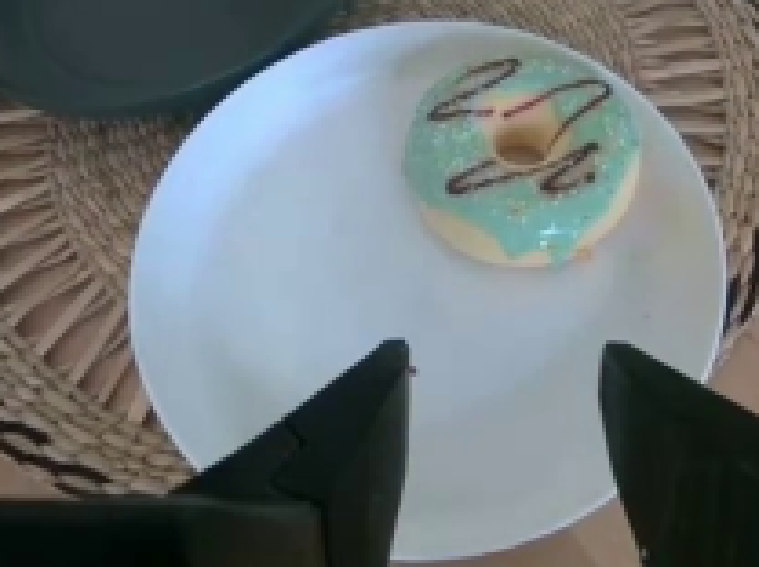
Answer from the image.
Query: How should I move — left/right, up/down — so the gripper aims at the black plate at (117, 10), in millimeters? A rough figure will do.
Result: 165 left / 67 up
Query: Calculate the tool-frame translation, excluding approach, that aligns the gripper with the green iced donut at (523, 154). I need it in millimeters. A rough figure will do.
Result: 14 right / 16 up
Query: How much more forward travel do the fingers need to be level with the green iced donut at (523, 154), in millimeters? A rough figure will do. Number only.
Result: 128
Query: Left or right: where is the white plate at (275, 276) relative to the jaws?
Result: left
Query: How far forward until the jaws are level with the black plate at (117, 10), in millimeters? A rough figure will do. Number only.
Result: 222
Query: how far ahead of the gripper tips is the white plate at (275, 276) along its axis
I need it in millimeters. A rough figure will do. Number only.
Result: 120
